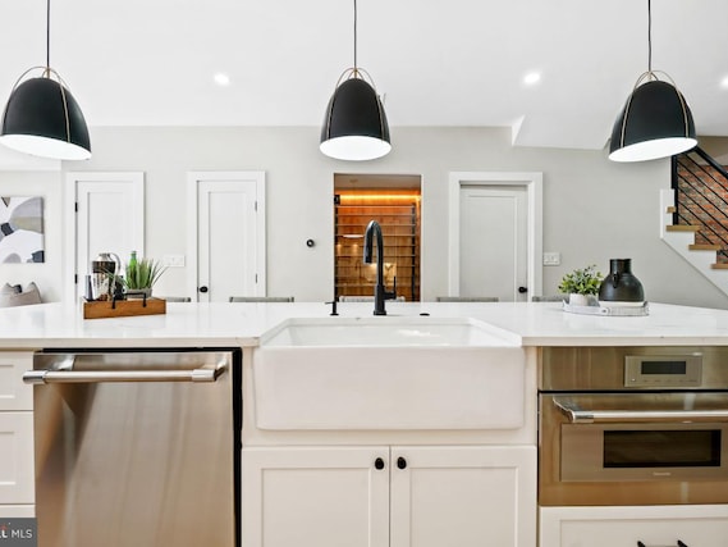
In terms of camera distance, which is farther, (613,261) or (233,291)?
(233,291)

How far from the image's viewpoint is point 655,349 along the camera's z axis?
100 centimetres

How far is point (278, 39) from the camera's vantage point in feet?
9.32

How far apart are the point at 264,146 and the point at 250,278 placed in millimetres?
1405

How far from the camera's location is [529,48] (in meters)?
2.94

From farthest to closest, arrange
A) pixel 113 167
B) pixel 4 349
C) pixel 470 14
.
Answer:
pixel 113 167 > pixel 470 14 > pixel 4 349

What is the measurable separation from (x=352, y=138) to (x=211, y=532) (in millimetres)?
1762

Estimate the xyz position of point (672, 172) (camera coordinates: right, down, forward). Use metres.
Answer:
(3.27, -1.07, 3.97)

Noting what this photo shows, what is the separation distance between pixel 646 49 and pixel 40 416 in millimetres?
4223

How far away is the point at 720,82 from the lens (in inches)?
129

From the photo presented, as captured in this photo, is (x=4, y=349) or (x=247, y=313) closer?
(x=4, y=349)

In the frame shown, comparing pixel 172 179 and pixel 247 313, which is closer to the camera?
pixel 247 313

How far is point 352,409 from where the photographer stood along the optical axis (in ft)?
3.22

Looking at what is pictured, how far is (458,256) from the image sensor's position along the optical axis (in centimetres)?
395

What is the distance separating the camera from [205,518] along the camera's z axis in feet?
3.15

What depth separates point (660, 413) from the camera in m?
0.96

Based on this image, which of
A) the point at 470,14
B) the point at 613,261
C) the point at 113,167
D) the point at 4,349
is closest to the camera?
the point at 4,349

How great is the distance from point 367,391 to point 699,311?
1543mm

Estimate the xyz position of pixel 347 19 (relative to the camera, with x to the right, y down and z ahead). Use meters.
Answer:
(-0.12, -1.84, 2.68)

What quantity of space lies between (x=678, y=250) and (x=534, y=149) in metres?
1.87

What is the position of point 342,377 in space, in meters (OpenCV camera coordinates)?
(-0.06, 0.27, 0.97)

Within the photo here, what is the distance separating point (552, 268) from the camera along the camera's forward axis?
3981mm

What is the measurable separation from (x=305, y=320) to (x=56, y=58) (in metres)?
3.33
